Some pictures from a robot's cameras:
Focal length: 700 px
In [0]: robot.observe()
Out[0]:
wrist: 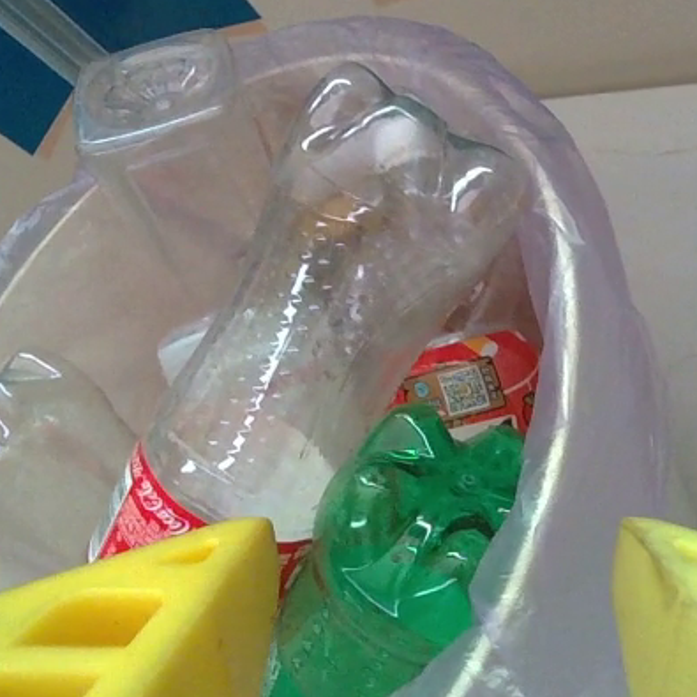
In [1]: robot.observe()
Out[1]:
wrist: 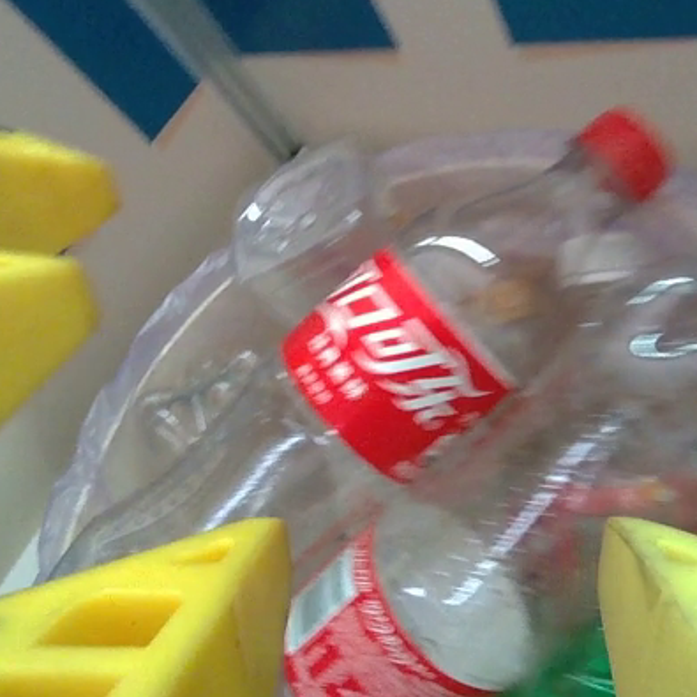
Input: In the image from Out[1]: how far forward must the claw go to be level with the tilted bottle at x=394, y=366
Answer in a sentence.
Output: Only counting the approach direction, the tilted bottle at x=394, y=366 is forward of the fingertip plane by 3.8 inches.
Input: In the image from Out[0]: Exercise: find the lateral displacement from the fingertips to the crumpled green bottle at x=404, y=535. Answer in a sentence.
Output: In the left-right direction, the crumpled green bottle at x=404, y=535 is displaced from the claw by 0.4 inches left.
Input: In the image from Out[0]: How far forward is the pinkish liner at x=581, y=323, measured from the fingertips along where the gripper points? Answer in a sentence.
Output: The axial distance from the jaws to the pinkish liner at x=581, y=323 is 2.8 inches.
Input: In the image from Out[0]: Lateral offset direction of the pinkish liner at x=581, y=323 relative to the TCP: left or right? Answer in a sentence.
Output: Compared with the jaws, the pinkish liner at x=581, y=323 is off to the right.
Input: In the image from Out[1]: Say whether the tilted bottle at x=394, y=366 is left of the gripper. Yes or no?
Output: yes
